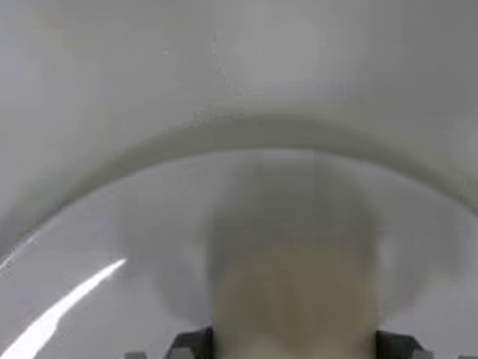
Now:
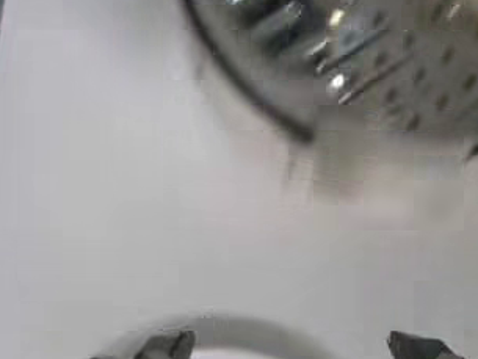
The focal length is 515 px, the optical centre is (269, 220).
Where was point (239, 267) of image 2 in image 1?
[238, 29]
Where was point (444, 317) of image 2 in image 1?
out of view
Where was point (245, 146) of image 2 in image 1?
out of view
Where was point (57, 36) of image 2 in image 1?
out of view
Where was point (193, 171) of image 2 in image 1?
out of view
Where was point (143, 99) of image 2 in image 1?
out of view
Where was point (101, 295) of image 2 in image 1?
out of view
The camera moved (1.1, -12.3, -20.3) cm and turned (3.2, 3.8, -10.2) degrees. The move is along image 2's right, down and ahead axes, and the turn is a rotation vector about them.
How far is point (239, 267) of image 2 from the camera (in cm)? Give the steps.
In image 1: (238, 29)
Lens distortion: small
Corrected for the turn = (238, 29) rotated by (-3.2, -3.8, 10.2) degrees = (236, 55)
Disparity in y = 55 - 267 = -212 px
Pixels from centre = 55 - 220 = -165 px
Depth = (focal length * move down - pixels from centre * move ahead) / disparity = (515 * (-12.3) - (-165) * (-20.3)) / (-212) = (-6334.5 - 3349.5) / (-212) = -9684 / (-212) = 45.7 cm
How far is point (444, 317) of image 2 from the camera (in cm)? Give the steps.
In image 1: out of view, so can't triangulate
Estimated depth ~ 47.7 cm
